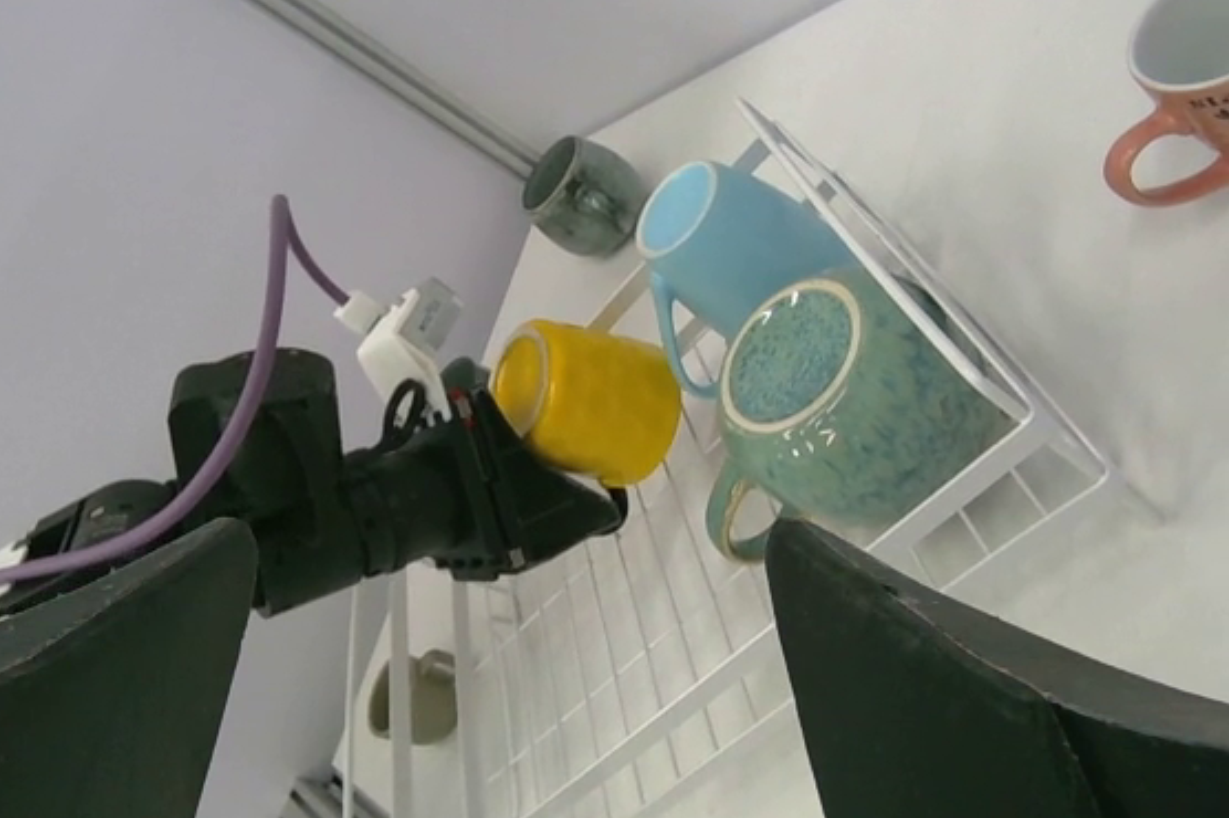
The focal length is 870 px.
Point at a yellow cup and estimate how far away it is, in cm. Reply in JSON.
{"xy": [591, 399], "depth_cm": 46.2}
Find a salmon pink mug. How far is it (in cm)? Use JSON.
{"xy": [1185, 34], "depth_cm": 33.3}
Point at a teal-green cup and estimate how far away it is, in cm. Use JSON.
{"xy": [847, 418], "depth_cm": 32.5}
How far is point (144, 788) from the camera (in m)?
0.106
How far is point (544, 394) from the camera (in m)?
0.457
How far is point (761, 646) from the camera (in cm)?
34.4
